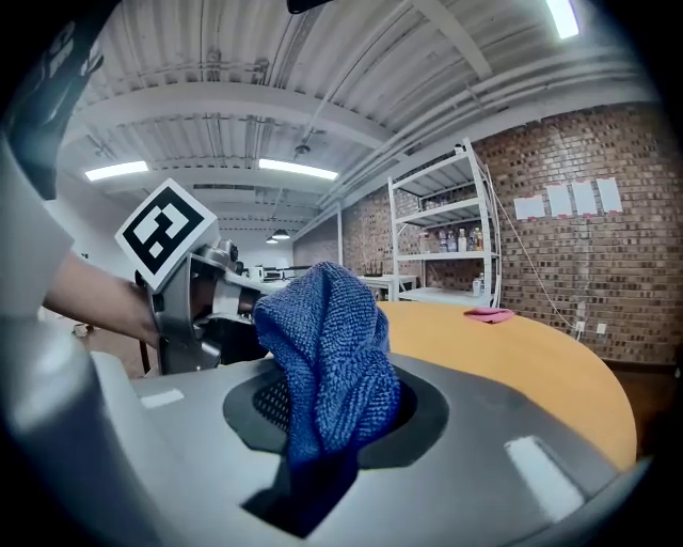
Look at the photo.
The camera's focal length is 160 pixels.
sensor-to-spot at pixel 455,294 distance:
1.4 m.
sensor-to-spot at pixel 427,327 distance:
0.5 m.
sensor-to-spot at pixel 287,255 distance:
5.2 m.
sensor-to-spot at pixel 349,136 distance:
1.7 m.
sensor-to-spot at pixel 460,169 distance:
1.2 m.
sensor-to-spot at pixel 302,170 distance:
2.1 m.
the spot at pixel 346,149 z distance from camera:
2.4 m.
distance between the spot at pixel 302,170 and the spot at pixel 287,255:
3.5 m.
